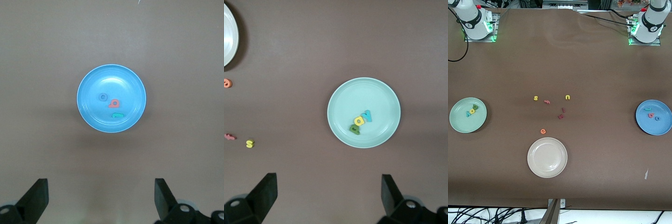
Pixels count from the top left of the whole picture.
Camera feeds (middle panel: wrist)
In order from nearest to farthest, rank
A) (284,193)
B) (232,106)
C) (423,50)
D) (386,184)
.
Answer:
(386,184), (423,50), (232,106), (284,193)

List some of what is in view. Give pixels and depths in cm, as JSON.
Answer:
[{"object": "green plate", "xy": [351, 95], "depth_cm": 50.4}]

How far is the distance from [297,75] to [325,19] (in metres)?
0.17

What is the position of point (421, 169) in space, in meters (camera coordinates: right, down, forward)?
(0.258, 0.173, 0.533)

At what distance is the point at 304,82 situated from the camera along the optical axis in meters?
0.52

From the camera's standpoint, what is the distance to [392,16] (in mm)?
450

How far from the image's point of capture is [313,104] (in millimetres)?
526

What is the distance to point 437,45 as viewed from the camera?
452 millimetres

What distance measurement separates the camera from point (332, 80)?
1.657 feet

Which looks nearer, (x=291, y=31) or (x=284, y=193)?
(x=291, y=31)

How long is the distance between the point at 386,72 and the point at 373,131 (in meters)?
0.17

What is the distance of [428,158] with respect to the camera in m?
0.52

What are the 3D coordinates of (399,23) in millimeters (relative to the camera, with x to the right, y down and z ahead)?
(161, -227, 452)

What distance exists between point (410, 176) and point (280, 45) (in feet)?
1.77

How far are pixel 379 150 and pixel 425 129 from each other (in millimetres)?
144

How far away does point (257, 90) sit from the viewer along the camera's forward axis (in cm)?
53.6

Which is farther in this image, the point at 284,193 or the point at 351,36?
the point at 284,193

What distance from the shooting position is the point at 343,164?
0.56 m
